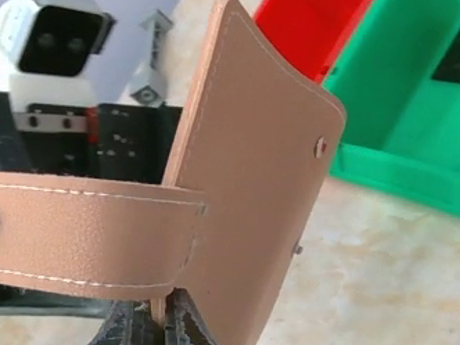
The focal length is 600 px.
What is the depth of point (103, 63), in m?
0.81
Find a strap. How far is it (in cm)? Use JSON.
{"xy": [90, 239], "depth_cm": 10.9}
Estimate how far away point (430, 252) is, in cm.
39.3
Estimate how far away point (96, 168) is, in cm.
32.5
